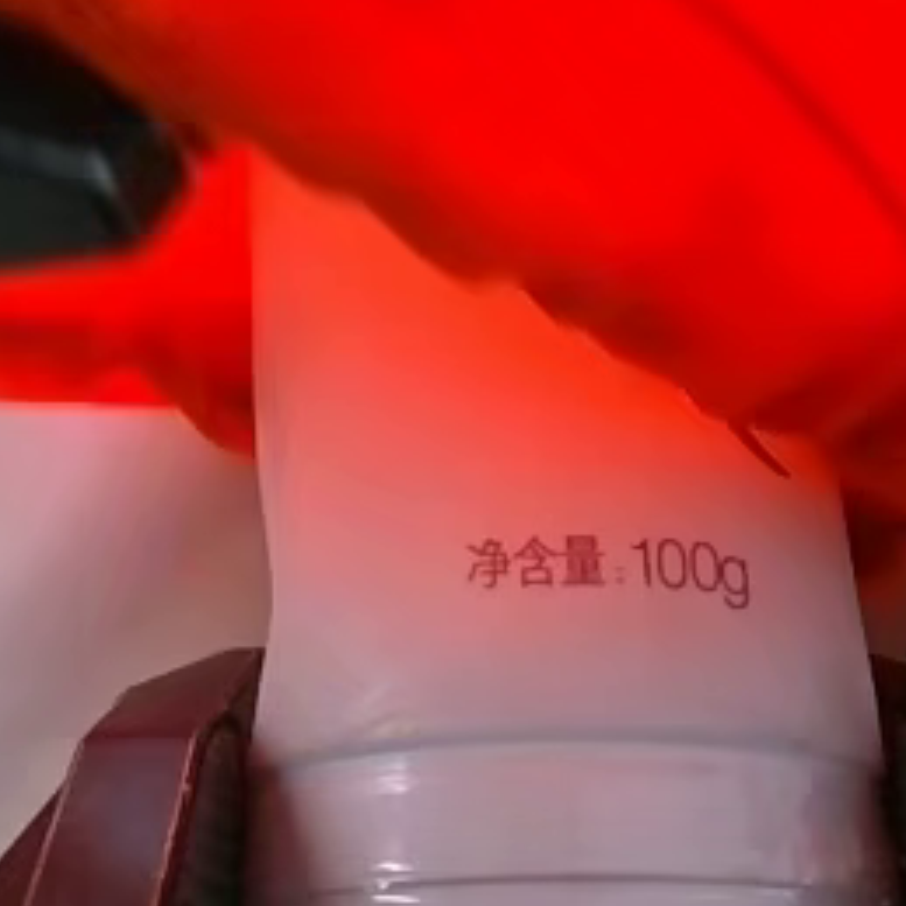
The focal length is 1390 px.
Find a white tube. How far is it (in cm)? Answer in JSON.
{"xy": [526, 697], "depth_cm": 7.5}
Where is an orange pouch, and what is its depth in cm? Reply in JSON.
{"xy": [771, 103], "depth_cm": 6.1}
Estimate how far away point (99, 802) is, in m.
0.075
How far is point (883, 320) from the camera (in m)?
0.065
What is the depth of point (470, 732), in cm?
7.5
